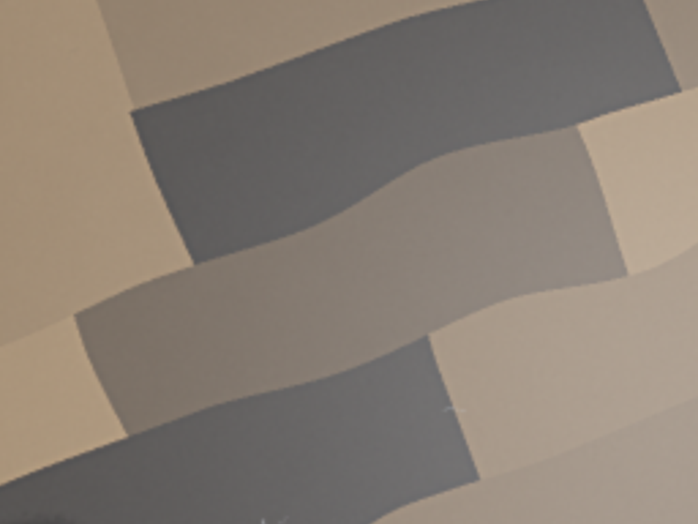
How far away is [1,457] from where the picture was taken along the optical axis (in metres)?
0.20

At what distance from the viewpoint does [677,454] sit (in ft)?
0.71

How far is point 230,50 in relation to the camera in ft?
0.68

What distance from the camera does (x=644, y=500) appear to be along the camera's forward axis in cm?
21.4

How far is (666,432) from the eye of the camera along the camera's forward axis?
215 mm

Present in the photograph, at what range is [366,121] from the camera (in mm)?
210

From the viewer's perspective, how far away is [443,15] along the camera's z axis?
214 millimetres

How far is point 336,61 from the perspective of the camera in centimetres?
21.0
